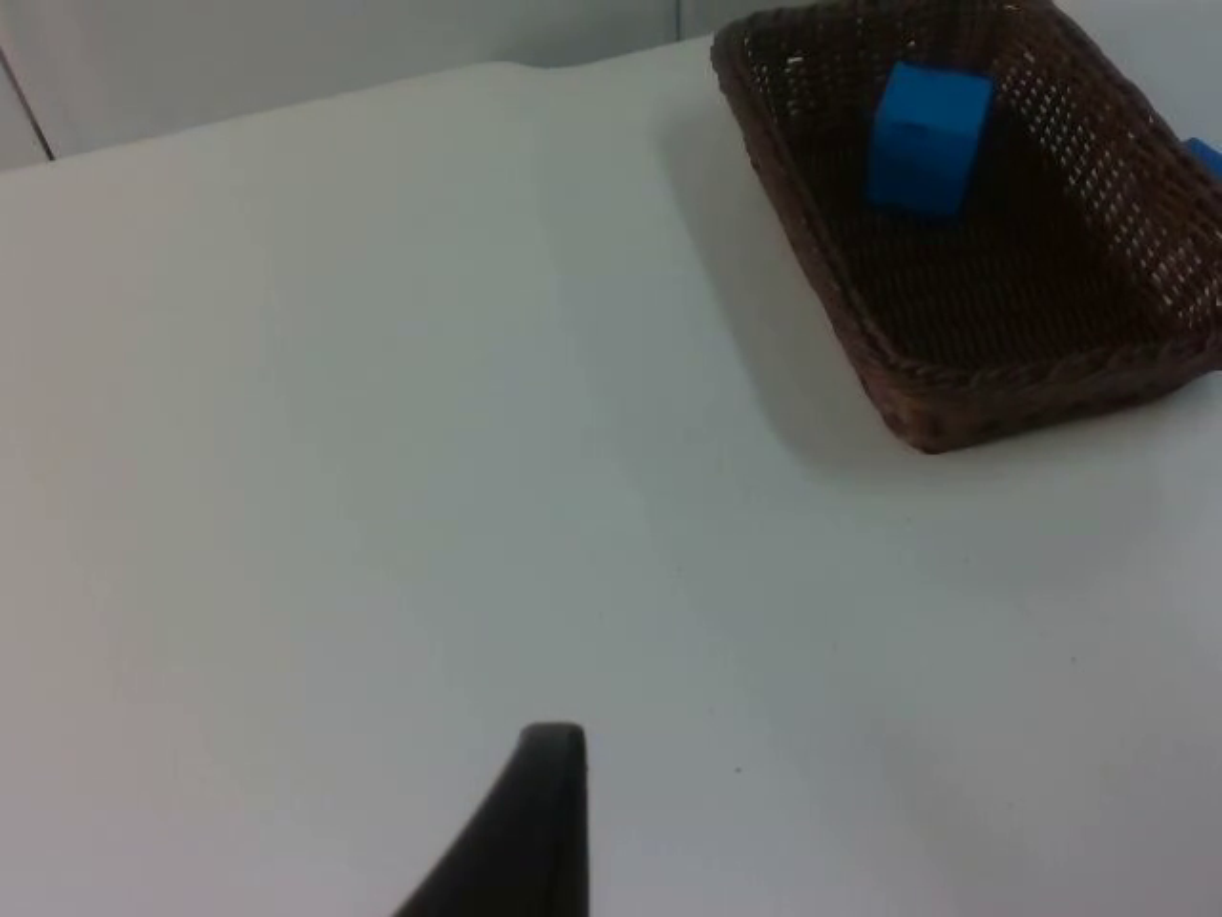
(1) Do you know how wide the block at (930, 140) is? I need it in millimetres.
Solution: 50 millimeters
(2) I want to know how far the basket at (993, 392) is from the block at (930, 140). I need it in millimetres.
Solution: 168 millimeters
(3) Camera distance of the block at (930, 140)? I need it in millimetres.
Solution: 564 millimeters
